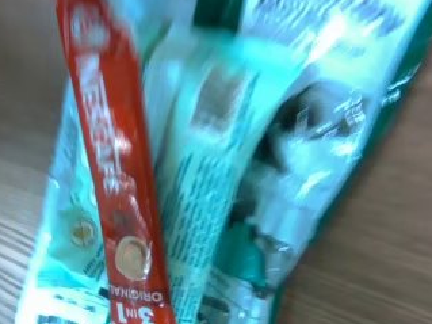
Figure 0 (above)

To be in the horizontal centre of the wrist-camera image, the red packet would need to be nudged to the right.
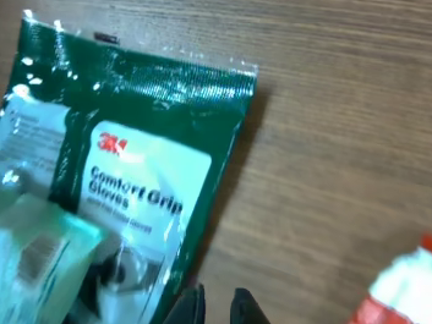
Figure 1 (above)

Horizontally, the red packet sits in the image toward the right.
